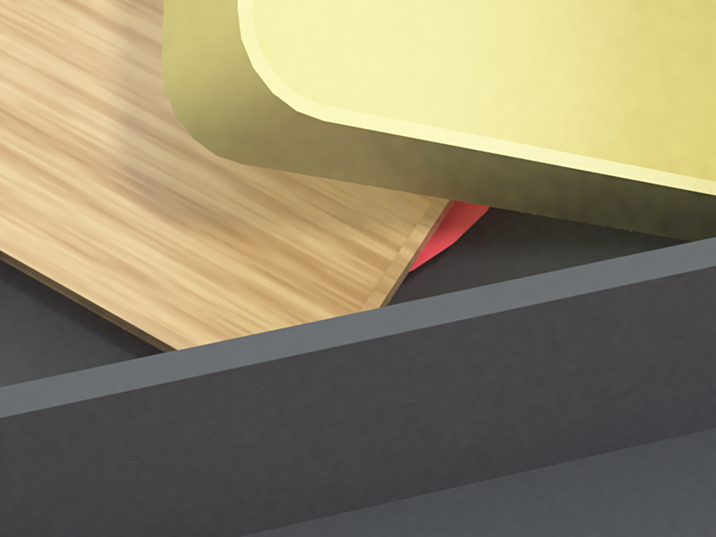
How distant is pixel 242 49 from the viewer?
0.597m

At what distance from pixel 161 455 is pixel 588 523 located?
20.5 cm

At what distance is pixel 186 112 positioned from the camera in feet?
2.112

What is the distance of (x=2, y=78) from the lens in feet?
2.547

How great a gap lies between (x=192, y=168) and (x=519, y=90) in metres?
0.149

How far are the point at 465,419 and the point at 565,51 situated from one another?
7.38 inches

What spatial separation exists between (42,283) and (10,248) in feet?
0.065

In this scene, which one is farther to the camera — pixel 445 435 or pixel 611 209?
pixel 611 209

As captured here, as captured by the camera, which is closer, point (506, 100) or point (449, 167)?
point (449, 167)

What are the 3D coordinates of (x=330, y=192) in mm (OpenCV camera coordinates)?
(-12, -34, 753)

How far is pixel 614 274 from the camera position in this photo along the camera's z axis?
585mm

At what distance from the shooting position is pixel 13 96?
77.2cm

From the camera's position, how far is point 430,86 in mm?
711

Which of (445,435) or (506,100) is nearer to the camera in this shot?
(445,435)

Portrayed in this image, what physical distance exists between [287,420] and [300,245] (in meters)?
0.142

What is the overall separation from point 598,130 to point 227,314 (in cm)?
18.3

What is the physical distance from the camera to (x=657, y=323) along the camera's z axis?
622 millimetres

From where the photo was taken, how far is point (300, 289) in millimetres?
730

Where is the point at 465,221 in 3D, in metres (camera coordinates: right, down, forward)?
(0.048, -0.021, 0.756)

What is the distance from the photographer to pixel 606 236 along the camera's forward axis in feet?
2.574

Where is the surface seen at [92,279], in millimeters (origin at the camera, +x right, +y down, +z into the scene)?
(-114, 5, 730)
